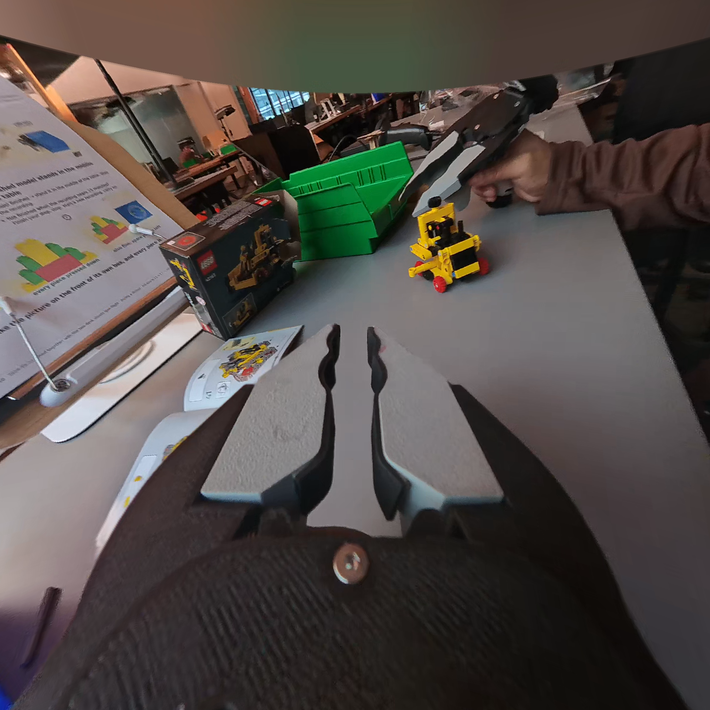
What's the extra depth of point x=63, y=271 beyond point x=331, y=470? 215mm
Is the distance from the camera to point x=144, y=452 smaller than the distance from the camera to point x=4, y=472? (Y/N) Y
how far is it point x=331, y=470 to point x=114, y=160 489mm
